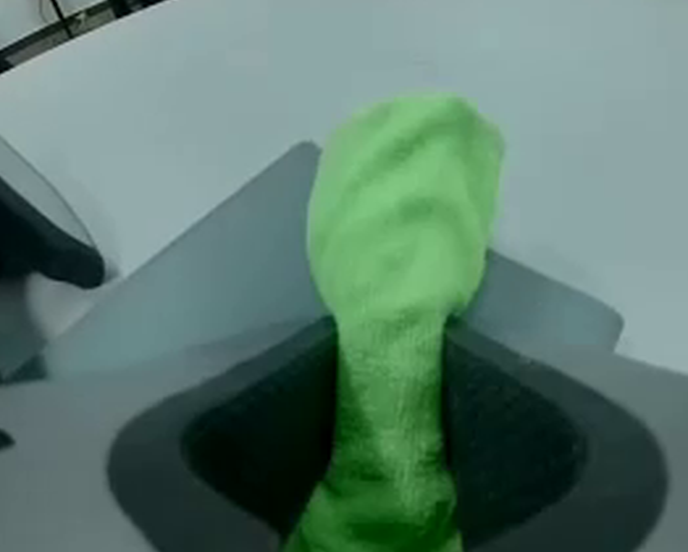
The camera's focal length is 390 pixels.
(1) Of the cloth at (403, 227) and the notebook at (200, 266), which sits deeper in the scene?
Solution: notebook
(2) Which is farther away in this picture, the spot at pixel (544, 67) or the spot at pixel (274, 235)?
Solution: spot at pixel (544, 67)
(3) Could you figure out which of the spot at pixel (505, 374) and the spot at pixel (282, 135) is farther away?
Solution: spot at pixel (282, 135)
(4) Looking at this photo, what's the depth of the spot at pixel (319, 414) (cm)?
Solution: 10.5
